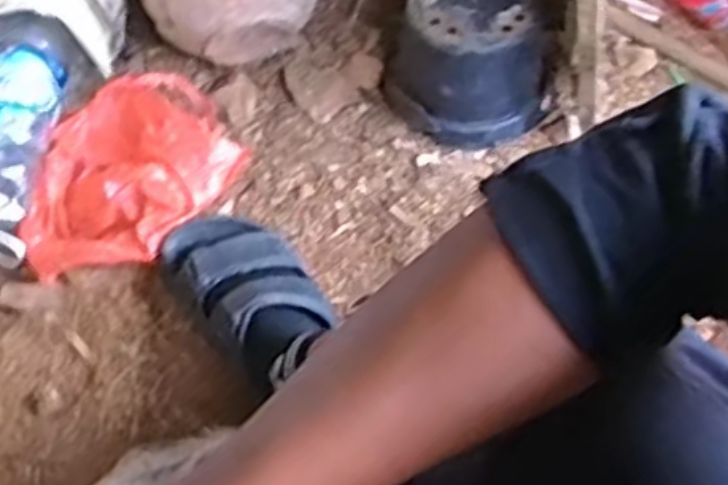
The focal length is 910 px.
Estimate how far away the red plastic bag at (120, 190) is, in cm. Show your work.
Opposite edges: (26, 265), (210, 100)
Physical size ~ 25.0 cm
Apparent size = sqrt((210 - 26)**2 + (265 - 100)**2) = 247 px
Distance from the camera = focal length * physical size / apparent size = 910 * 25.0 / 247 = 92.1 cm
